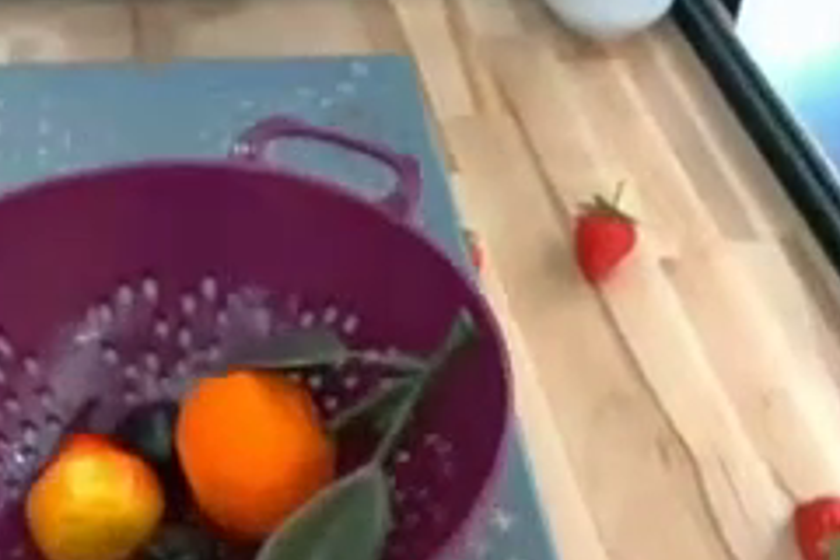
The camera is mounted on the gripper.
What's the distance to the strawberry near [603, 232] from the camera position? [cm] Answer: 58.1 cm
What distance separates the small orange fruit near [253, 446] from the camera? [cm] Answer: 26.9 cm
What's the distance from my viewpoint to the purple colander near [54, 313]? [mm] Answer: 299 mm
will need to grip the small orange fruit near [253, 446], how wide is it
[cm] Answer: 3.5 cm
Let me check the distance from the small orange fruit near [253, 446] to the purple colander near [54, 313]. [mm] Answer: 75 mm
